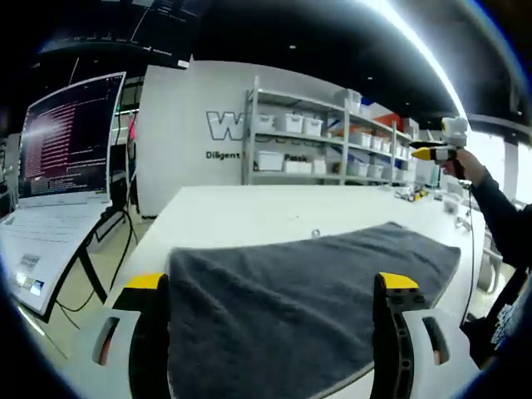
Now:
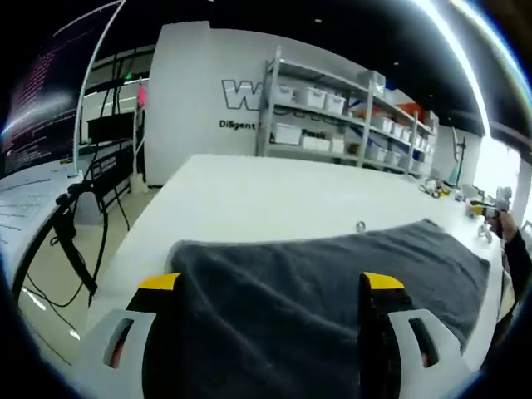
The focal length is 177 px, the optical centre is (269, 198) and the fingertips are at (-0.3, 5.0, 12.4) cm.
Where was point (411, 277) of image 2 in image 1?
[353, 267]
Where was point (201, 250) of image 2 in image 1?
[190, 254]
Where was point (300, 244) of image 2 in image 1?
[260, 247]
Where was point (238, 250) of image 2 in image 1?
[218, 253]
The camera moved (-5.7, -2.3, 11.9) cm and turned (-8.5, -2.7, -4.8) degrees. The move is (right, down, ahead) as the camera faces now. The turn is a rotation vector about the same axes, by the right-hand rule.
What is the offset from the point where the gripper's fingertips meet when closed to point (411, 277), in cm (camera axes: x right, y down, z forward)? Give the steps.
In image 1: (353, 267)
Lens distortion: too large to triangulate
Depth ≈ 19.8 cm
Right of the camera ≈ 23.4 cm
Down from the camera ≈ 13.0 cm
From the fingertips = (right, down, depth) - fingertips = (23.4, 13.0, 19.8) - (-0.3, 5.0, 12.4) = (23.7, 8.0, 7.4) cm
Is that point where the fingertips would close? no
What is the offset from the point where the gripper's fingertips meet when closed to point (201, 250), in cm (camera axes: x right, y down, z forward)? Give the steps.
In image 1: (190, 254)
Lens distortion: too large to triangulate
Depth ≈ 22.2 cm
Right of the camera ≈ -9.3 cm
Down from the camera ≈ 7.1 cm
From the fingertips = (right, down, depth) - fingertips = (-9.3, 7.1, 22.2) - (-0.3, 5.0, 12.4) = (-9.0, 2.1, 9.8) cm
Is that point where the fingertips would close? no
